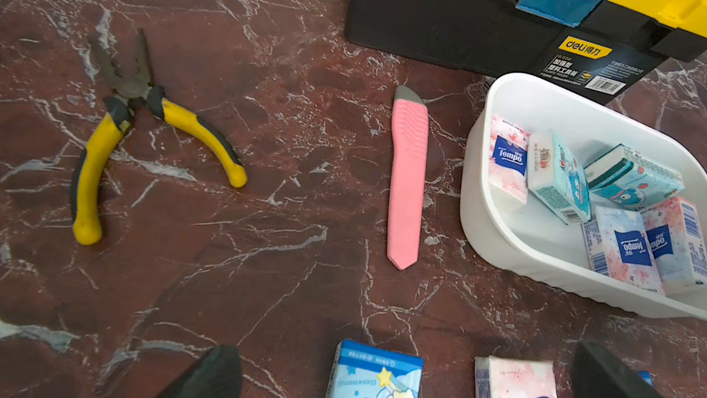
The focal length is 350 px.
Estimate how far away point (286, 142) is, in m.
0.286
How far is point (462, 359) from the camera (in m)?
0.256
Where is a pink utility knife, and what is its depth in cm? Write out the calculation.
Position in the image: (408, 105)
Edge pixels: (404, 269), (411, 89)
Apparent size = √((411 − 404)² + (269 − 89)²) = 180 px
Real size ≈ 15.4 cm
Depth = focal length × real size ÷ apparent size = 350 × 15.4 ÷ 180 = 29.9 cm
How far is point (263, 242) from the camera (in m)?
0.247
